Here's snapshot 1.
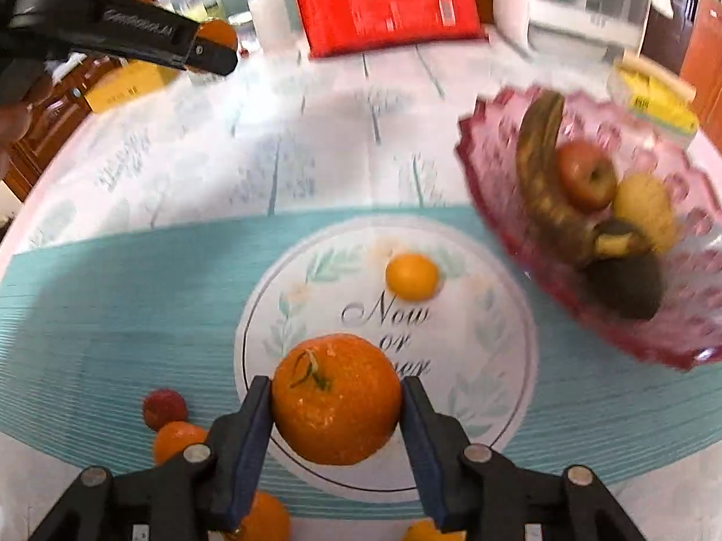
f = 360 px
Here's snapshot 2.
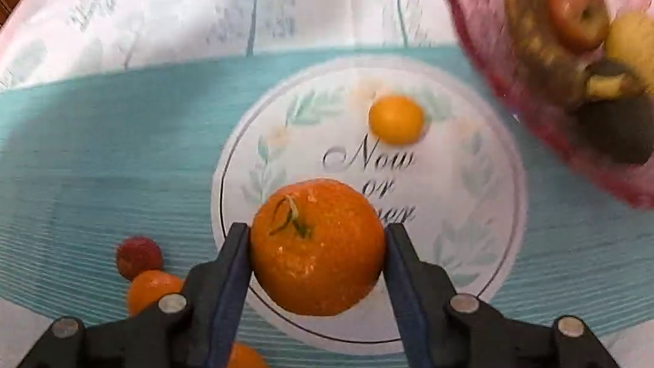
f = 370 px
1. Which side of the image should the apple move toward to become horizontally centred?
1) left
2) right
1)
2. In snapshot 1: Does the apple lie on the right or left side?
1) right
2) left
1)
